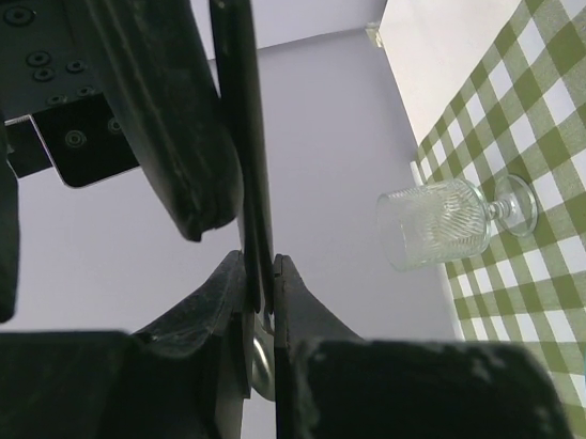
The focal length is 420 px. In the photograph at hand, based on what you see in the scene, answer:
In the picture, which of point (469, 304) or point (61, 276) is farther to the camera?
point (61, 276)

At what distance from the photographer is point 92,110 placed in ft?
0.564

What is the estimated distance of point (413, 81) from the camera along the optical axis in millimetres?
514

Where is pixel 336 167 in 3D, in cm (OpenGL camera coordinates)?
(5.9, 7.2, -58.0)

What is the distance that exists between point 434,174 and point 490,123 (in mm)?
139

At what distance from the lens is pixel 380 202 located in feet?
1.208

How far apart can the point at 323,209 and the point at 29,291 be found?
0.397 metres

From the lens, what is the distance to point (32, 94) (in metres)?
0.132

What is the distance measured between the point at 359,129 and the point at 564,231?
33.1cm

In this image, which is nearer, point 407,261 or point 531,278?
point 407,261

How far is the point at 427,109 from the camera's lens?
49.3 cm

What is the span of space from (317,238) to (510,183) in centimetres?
25.4

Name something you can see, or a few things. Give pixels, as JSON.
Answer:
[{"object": "thin black-handled utensil", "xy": [243, 113]}, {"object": "stemmed glass", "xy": [440, 225]}]

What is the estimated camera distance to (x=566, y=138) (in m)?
0.291

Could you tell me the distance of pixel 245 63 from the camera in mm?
62

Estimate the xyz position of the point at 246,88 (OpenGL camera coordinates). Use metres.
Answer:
(-0.007, 0.020, -0.064)

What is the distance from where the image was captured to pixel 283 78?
0.617 metres
